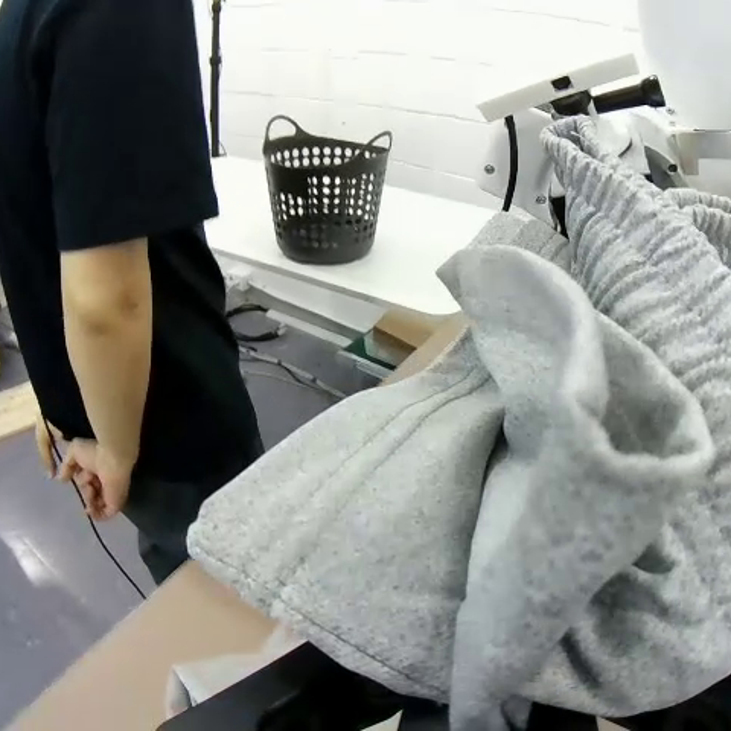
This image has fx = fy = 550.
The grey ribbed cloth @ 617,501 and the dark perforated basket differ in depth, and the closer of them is the grey ribbed cloth.
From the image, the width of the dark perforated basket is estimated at 0.21 meters.
